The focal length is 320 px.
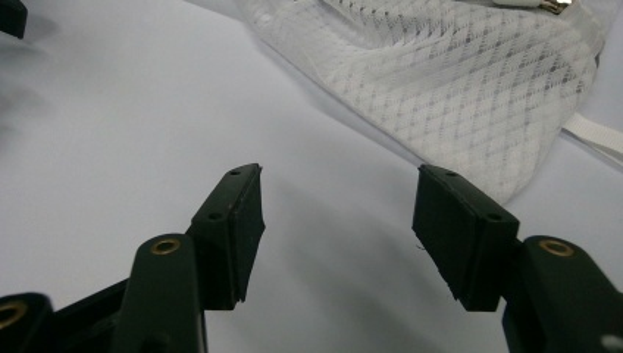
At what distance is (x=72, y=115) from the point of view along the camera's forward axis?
167 mm

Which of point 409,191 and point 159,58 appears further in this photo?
point 159,58

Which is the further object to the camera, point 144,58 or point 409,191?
point 144,58

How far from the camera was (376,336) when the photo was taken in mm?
108

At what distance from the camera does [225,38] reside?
184 mm

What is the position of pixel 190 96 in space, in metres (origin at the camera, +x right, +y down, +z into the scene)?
(-0.063, -0.042, 0.167)

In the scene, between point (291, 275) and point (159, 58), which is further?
point (159, 58)

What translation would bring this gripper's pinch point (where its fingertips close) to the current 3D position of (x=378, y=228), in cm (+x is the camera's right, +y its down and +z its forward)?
(1.7, 1.4, 1.1)

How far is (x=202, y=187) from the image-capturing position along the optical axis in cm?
14.2

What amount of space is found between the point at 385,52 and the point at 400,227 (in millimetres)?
90

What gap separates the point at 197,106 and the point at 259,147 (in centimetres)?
4.3

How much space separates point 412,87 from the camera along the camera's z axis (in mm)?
148

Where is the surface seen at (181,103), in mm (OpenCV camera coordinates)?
(-67, -38, 165)

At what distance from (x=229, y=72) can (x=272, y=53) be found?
0.026 m

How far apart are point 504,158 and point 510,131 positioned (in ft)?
0.044

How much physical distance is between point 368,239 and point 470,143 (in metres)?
0.062

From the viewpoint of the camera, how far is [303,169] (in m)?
0.141

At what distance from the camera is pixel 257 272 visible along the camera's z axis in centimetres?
12.1

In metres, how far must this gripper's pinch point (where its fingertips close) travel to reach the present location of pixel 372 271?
0.031

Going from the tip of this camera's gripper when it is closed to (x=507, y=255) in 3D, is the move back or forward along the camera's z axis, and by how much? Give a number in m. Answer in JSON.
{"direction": "back", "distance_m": 0.046}

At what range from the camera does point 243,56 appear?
17.7 cm

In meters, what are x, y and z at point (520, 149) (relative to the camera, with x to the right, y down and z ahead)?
(0.088, -0.011, 0.133)

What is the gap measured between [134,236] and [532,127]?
0.177 meters

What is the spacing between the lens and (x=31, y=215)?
14.6 centimetres

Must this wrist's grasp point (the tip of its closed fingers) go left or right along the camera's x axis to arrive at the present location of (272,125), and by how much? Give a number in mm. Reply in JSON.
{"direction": "left", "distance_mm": 27}
